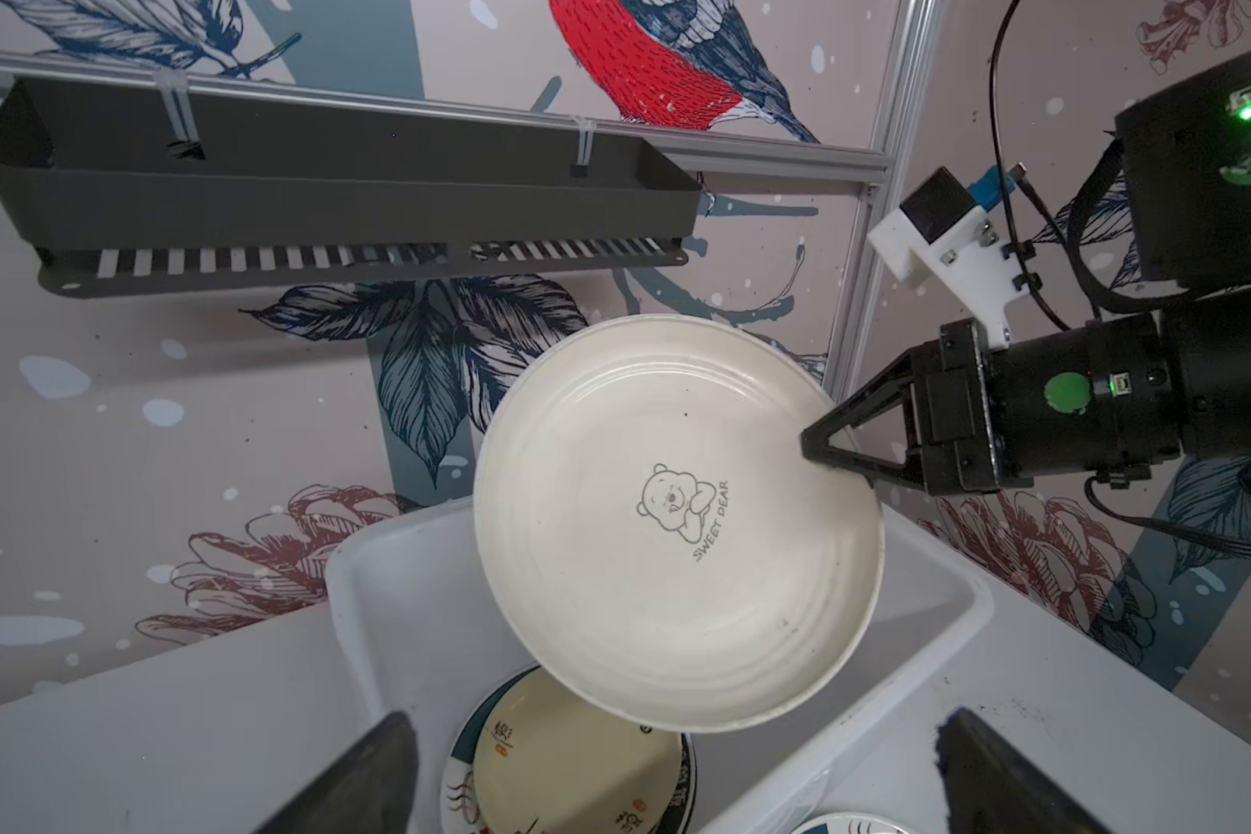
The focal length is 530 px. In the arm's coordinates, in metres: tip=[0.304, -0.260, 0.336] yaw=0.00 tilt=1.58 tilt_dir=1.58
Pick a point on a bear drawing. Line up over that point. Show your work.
Bear drawing: pixel (676, 499)
Going straight down, the gripper lands: below the picture
Offset right in the picture ≈ 0.008 m
Offset up in the picture ≈ 0.170 m
Picture right, in the arm's axes = (cos(yaw), sin(yaw)) = (cos(0.00), sin(0.00)) = (1.000, 0.000)
Picture up, in the arm's axes = (-sin(yaw), cos(yaw)) = (0.000, 1.000)
Move = offset right * picture right + offset up * picture up = 0.008 * (1.000, 0.000) + 0.170 * (0.000, 1.000) = (0.008, 0.170) m
New position = tip + move = (0.304, -0.260) + (0.008, 0.170) = (0.312, -0.090) m
Length of the move = sqrt(0.008^2 + 0.170^2) = 0.170 m
Lined up already (within 0.02 m)? 0.170 >= 0.02, so no
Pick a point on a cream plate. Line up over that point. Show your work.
Cream plate: pixel (682, 554)
Going straight down, the gripper lands: below the picture
Offset right in the picture ≈ 0.012 m
Offset up in the picture ≈ 0.147 m
Picture right, in the arm's axes = (cos(yaw), sin(yaw)) = (cos(0.00), sin(0.00)) = (1.000, 0.000)
Picture up, in the arm's axes = (-sin(yaw), cos(yaw)) = (0.000, 1.000)
Move = offset right * picture right + offset up * picture up = 0.012 * (1.000, 0.000) + 0.147 * (0.000, 1.000) = (0.012, 0.147) m
New position = tip + move = (0.304, -0.260) + (0.012, 0.147) = (0.316, -0.113) m
Length of the move = sqrt(0.012^2 + 0.147^2) = 0.147 m
Lined up already (within 0.02 m)? 0.147 >= 0.02, so no
